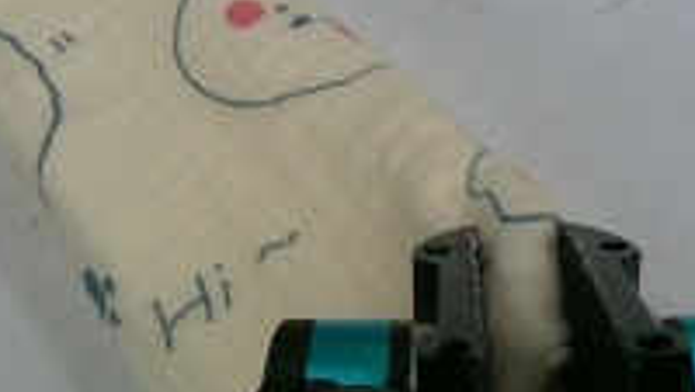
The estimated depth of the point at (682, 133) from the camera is 5.7 inches.
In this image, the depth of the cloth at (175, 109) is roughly 5.6 inches.
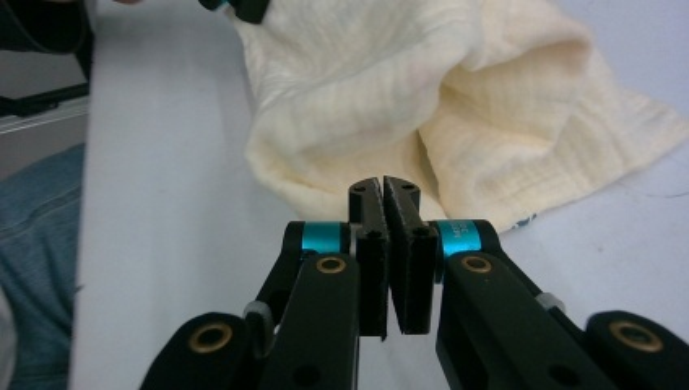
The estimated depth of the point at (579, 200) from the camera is 6.6 inches.
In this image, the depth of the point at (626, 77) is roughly 8.4 inches.
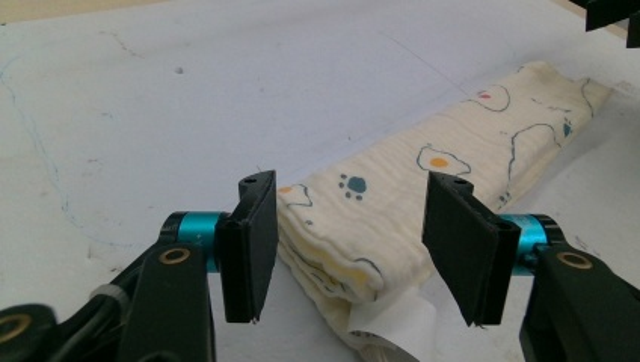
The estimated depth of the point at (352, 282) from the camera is 4.9 inches.
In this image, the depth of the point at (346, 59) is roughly 11.0 inches.
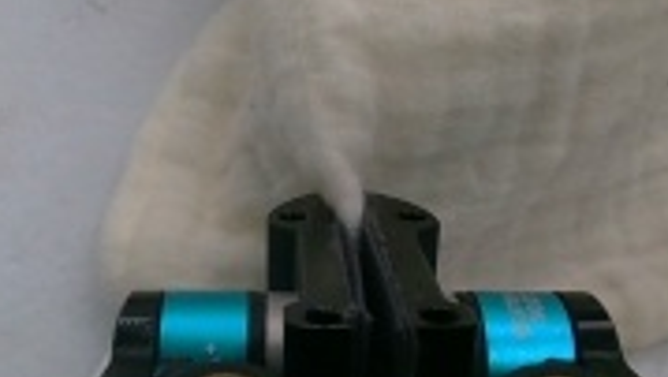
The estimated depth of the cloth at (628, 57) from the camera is 4.4 inches.
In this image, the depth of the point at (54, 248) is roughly 5.1 inches.
